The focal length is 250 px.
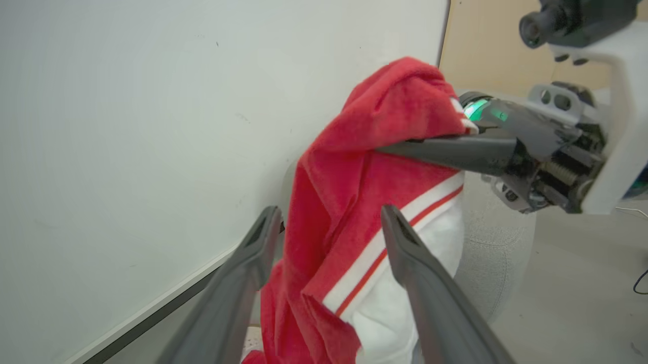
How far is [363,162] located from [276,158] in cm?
65.5

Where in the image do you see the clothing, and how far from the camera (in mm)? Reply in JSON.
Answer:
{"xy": [371, 154], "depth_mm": 139}

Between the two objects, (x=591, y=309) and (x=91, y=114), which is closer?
(x=91, y=114)

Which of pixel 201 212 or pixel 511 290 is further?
pixel 201 212

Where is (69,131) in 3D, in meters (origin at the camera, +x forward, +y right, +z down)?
(0.384, -0.418, -0.100)

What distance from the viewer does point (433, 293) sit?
0.209 feet

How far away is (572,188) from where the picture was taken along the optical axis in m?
0.126

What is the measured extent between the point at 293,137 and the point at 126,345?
694 millimetres

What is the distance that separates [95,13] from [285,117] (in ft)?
1.473

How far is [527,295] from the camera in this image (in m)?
0.678

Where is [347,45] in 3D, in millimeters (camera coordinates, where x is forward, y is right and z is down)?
(835, 78, -500)

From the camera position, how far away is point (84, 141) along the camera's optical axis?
0.405 meters

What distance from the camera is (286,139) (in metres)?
0.768

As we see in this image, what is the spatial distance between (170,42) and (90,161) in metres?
0.263

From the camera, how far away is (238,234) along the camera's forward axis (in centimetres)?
74.2

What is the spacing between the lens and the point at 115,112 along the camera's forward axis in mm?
426

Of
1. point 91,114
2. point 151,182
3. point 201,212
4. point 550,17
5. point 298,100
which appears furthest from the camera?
point 298,100

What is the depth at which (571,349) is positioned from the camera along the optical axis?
54.2 centimetres
